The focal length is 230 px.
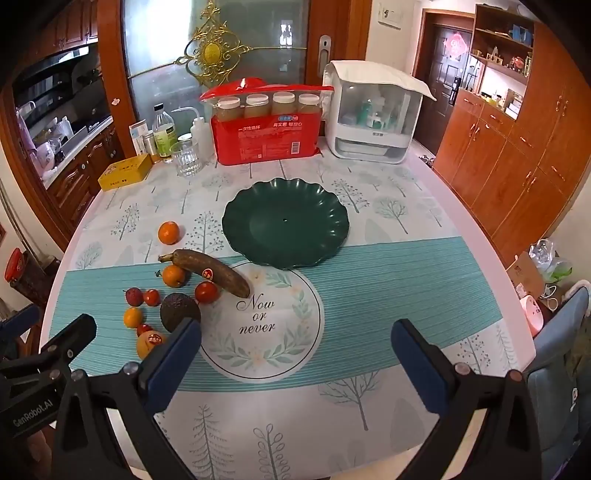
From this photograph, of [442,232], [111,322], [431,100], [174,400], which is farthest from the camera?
[431,100]

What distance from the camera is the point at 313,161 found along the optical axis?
1.984 ft

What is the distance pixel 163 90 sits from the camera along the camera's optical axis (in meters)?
0.506

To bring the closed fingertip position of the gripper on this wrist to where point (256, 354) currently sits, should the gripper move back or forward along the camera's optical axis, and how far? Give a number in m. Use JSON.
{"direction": "forward", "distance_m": 0.162}

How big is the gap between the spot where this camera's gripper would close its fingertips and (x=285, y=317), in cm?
20.9

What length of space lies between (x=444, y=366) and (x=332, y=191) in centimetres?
49.4

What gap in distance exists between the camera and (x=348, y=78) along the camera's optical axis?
415 millimetres

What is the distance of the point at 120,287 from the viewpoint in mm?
333

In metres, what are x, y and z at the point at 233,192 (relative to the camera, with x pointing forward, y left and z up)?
(0.503, 0.149, 0.144)

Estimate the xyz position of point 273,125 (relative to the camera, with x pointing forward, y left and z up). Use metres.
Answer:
(0.500, 0.058, 0.323)

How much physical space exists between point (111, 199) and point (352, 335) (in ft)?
2.361

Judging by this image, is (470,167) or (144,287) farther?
(470,167)

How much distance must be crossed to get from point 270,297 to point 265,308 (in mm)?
20

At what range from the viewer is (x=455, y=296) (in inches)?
13.99

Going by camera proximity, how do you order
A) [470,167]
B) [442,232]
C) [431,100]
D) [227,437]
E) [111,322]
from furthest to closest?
[431,100]
[470,167]
[442,232]
[111,322]
[227,437]

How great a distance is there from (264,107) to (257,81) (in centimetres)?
7.6

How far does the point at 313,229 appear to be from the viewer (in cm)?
42.8

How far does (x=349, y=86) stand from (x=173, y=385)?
0.637 meters

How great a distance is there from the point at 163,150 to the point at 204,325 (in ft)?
1.884

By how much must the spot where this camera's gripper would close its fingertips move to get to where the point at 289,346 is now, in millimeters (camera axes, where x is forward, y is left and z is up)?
(172, 11, -95)

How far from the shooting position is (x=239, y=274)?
34.0cm

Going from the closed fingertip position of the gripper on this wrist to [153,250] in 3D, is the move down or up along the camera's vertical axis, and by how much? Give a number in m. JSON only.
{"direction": "up", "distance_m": 0.044}

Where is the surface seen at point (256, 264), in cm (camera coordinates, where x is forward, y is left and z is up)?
(38.5, 6.8, -1.7)

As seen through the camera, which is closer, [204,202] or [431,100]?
[204,202]

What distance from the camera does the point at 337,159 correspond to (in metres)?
0.619

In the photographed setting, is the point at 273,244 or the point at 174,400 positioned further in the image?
the point at 273,244

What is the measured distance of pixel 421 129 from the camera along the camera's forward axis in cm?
239.0
